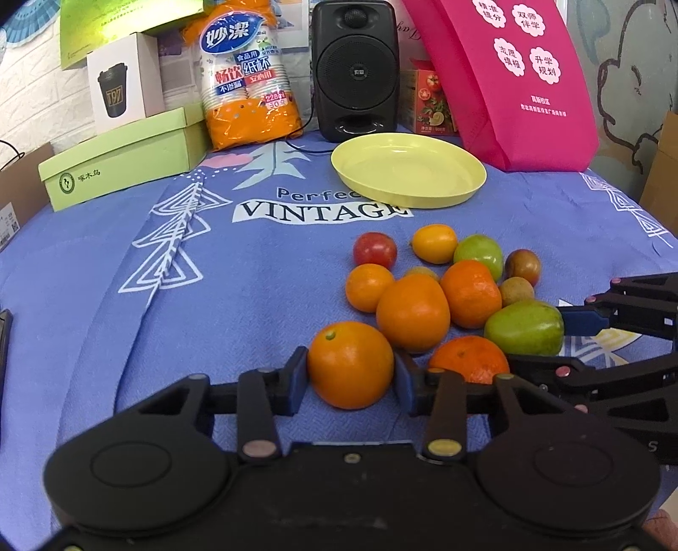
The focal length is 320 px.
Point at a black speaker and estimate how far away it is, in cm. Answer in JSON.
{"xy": [354, 37], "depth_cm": 38.8}
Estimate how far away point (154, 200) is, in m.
0.364
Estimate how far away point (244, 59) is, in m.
0.417
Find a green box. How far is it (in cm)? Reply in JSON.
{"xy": [165, 144], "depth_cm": 38.7}
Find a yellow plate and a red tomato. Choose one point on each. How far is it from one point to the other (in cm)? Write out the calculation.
Yellow plate: at (410, 171), depth ≈ 41.9 cm
Red tomato: at (373, 247), depth ≈ 24.2 cm
Difference across the image ≈ 14.3 cm
Depth difference = 41.9 - 24.2 = 17.7 cm
Total distance = √(difference across the image² + depth difference²) = √(14.3² + 17.7²) = 22.8 cm
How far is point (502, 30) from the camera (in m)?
0.389
